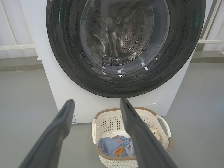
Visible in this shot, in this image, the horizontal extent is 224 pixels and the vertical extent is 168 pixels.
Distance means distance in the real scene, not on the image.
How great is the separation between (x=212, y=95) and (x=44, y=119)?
3.716 ft

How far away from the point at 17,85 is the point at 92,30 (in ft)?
3.007

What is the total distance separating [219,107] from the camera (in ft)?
2.525

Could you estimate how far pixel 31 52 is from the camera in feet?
3.894

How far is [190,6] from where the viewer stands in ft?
1.099

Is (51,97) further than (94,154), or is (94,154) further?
(51,97)

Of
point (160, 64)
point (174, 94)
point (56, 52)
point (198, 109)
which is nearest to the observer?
point (56, 52)

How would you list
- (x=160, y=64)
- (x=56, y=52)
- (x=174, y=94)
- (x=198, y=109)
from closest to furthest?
(x=56, y=52) < (x=160, y=64) < (x=174, y=94) < (x=198, y=109)

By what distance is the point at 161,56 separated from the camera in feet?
1.408

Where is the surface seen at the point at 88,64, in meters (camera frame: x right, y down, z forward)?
(-0.084, -0.070, 0.412)

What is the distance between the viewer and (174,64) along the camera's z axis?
429 millimetres

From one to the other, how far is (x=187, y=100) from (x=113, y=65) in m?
0.631

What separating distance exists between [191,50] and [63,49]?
42.1 centimetres

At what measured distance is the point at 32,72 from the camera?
107.2cm

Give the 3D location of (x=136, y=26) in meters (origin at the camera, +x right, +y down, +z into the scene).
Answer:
(0.088, -0.205, 0.414)

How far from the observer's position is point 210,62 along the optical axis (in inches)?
53.65

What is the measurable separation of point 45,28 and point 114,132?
0.539 meters

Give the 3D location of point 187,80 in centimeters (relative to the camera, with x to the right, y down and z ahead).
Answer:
(63.9, -2.9, 103.1)

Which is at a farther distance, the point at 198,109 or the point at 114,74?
the point at 198,109

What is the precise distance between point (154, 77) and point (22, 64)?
50.59 inches

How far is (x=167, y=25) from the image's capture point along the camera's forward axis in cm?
38.6

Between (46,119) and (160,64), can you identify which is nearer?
(160,64)

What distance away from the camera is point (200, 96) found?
85.9cm
